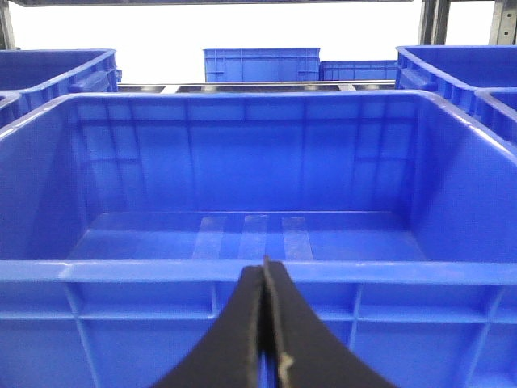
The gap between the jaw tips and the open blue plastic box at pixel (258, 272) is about 1.4 centimetres.
